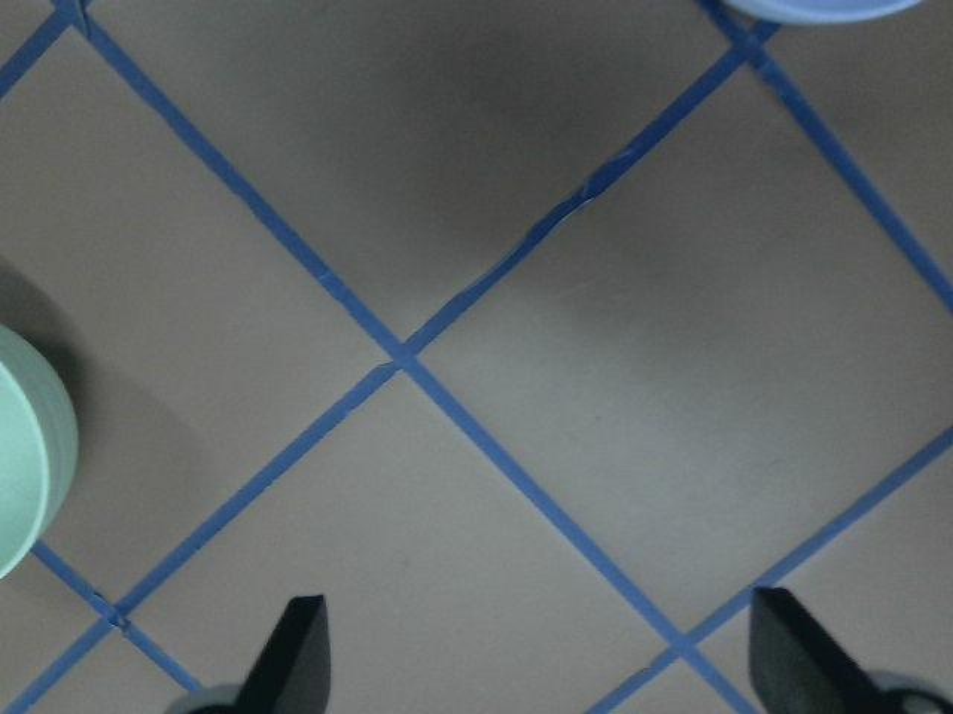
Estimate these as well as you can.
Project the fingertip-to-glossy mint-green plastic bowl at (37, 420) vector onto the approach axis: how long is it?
~14.2 cm.

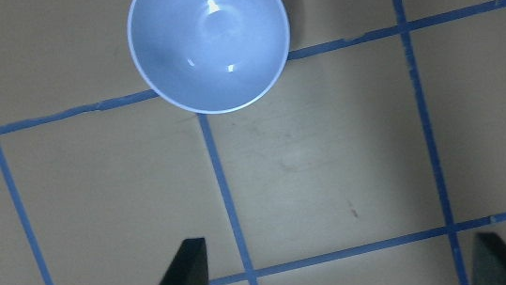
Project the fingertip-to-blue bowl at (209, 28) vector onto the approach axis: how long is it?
~31.4 cm.

